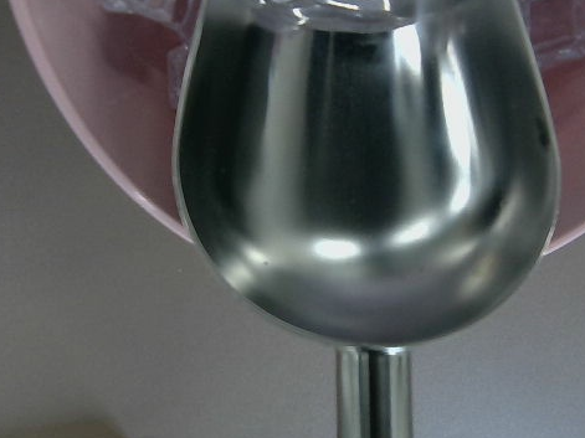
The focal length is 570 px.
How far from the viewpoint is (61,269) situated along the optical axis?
0.905ft

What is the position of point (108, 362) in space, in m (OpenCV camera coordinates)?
(-0.092, 0.073, 0.294)

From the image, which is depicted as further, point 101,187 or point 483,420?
point 483,420

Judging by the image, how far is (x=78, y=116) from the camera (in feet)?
0.533

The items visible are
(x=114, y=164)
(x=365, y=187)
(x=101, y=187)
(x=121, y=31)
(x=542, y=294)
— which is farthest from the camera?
(x=542, y=294)

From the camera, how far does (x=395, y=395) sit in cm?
13.2

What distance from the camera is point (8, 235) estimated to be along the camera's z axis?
26.9 centimetres

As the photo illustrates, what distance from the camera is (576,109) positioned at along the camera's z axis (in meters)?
0.197

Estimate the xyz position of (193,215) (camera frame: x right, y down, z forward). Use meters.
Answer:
(-0.024, -0.001, 0.139)

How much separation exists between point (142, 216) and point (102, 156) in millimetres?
107

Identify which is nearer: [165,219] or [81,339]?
[165,219]

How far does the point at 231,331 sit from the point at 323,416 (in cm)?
7.2

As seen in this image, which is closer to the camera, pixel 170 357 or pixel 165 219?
pixel 165 219

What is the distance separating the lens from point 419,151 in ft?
0.458

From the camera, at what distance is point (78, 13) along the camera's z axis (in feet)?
0.581

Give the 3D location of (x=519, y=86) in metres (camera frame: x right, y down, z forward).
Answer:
(0.059, -0.035, 0.147)

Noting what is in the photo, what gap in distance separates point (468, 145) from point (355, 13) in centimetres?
4.7

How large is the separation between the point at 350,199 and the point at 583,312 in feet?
0.702

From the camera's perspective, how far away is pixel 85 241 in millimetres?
271

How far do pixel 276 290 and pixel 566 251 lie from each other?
0.666 ft

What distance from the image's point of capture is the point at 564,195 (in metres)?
0.181

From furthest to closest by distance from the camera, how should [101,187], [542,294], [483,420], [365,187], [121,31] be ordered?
[483,420]
[542,294]
[101,187]
[121,31]
[365,187]
